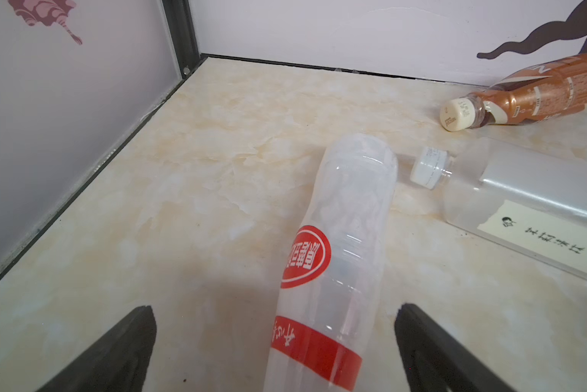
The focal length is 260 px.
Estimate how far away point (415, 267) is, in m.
0.187
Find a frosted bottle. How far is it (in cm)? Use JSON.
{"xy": [333, 271], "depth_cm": 13.8}
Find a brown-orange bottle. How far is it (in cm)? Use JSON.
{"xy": [556, 88], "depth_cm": 26.0}
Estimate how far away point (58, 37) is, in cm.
25.9
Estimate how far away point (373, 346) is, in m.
0.156
